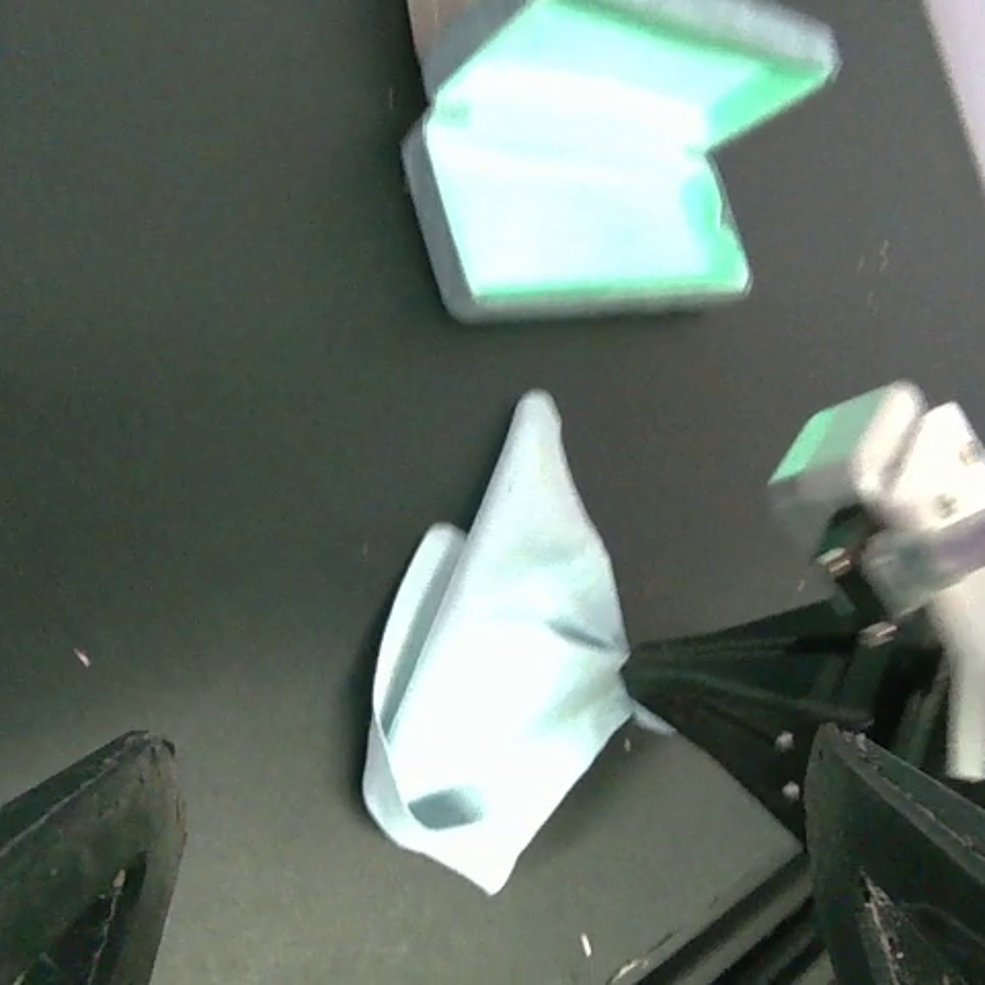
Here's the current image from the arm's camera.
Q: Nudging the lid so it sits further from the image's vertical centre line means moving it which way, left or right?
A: right
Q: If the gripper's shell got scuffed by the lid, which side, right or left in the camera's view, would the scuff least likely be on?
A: left
